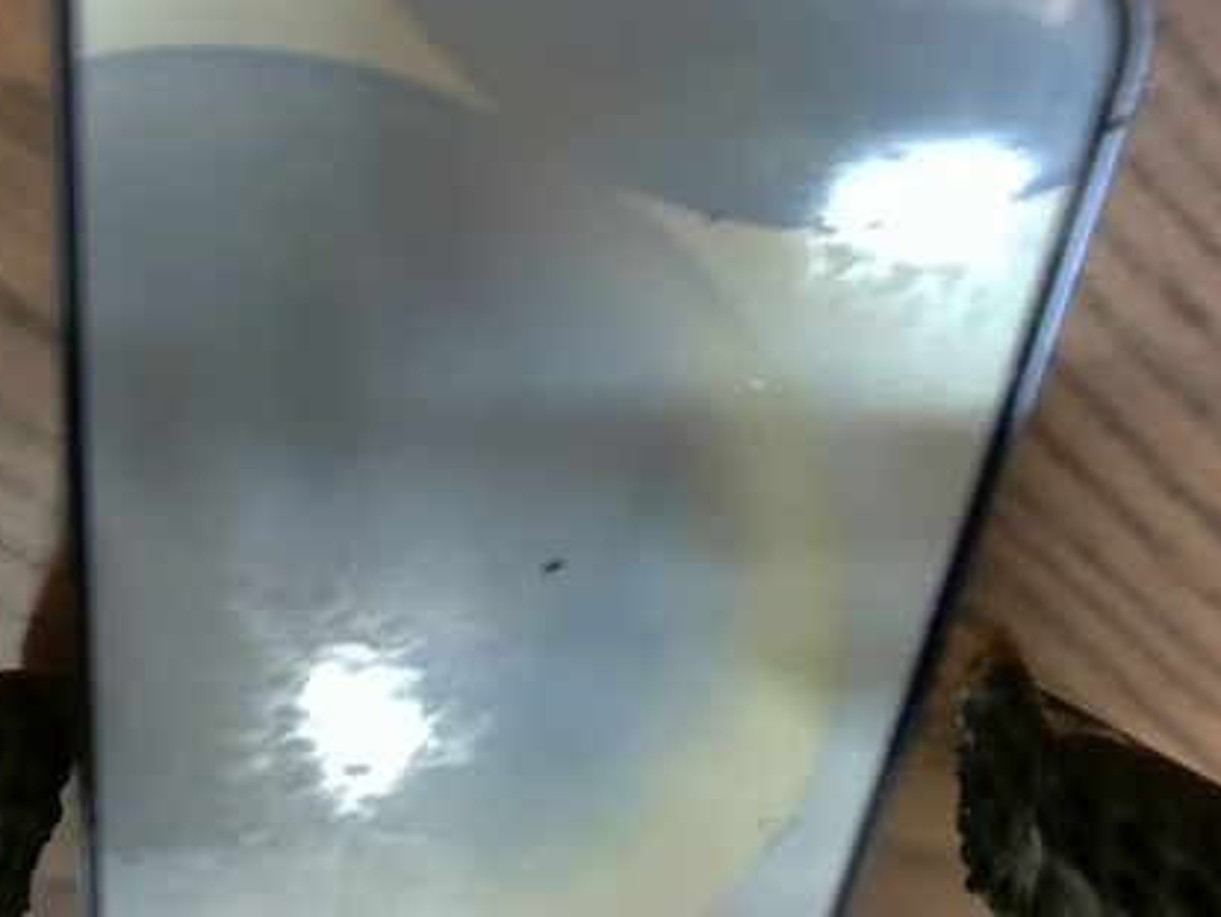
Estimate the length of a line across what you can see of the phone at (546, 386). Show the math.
Physical size ≈ 8.4 cm
Edge pixels: (72, 386), (1033, 386)
Apparent size = 1033 - 72 = 961 px
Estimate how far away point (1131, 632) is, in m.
0.094
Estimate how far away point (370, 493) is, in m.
0.086
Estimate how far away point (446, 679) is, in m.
0.092
